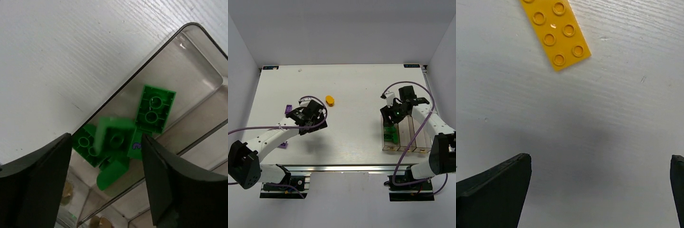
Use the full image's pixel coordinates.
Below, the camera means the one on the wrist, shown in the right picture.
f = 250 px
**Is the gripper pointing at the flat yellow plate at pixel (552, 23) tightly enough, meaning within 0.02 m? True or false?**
False.

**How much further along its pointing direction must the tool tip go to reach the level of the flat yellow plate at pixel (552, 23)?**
0.095 m.

